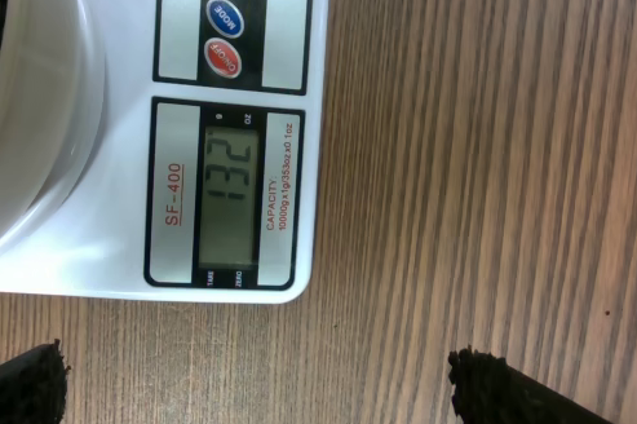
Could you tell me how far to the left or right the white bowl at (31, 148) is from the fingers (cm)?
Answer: 5.0 centimetres to the left
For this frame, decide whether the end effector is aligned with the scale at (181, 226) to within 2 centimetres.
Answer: nope
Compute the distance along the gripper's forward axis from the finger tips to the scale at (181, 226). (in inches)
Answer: about 2.6 inches
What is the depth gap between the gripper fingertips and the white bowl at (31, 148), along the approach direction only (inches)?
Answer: about 0.6 inches
